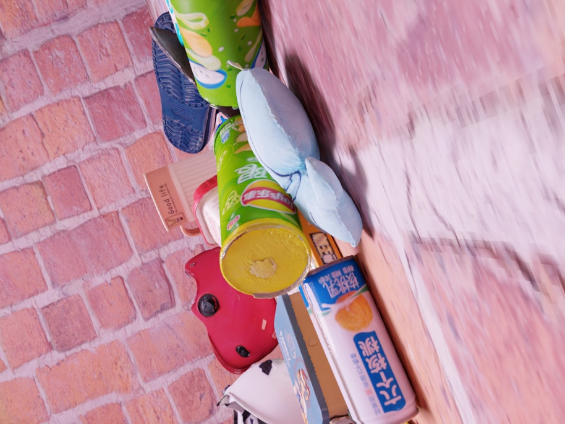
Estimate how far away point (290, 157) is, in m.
0.408
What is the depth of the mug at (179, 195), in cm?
77.3
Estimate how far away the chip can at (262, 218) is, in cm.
52.1
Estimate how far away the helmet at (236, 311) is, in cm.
103.0
